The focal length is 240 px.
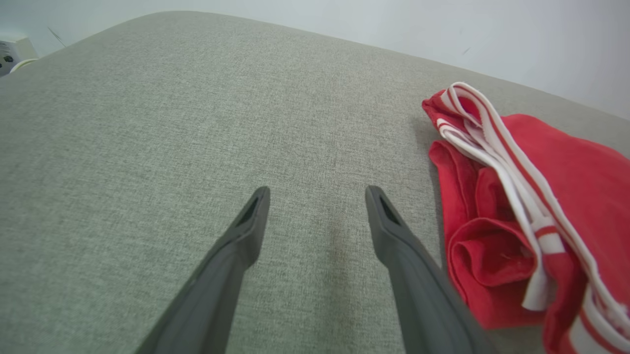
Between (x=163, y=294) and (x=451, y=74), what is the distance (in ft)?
1.240

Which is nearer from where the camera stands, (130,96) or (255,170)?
(255,170)

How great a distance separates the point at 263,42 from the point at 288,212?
9.29 inches

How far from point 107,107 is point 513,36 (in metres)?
0.729

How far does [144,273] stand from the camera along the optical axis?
11.2 cm

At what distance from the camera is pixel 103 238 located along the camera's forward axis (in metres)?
0.117

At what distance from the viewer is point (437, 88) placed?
26.4 centimetres

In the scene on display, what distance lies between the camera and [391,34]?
520 mm

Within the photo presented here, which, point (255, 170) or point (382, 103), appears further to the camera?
point (382, 103)

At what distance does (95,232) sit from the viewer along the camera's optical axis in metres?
0.117

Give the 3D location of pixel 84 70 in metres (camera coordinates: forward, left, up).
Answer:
(0.193, 0.197, 0.103)

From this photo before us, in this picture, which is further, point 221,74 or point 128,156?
point 221,74

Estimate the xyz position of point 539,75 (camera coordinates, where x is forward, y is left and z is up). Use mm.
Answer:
(539, -544, 274)

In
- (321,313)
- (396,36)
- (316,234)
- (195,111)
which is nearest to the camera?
(321,313)

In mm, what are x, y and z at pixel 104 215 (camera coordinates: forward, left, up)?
(123, 111, -14)

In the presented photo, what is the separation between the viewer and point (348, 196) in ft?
0.495

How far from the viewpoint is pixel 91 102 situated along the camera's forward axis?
0.549 feet

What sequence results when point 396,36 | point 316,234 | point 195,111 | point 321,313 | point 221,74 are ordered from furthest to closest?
point 396,36
point 221,74
point 195,111
point 316,234
point 321,313

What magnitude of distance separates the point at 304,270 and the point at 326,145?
3.56 inches

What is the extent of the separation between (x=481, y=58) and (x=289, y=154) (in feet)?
2.024

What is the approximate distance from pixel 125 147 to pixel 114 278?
8.3 cm

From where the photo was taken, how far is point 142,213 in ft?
0.416

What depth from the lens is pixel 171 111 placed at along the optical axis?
0.563ft
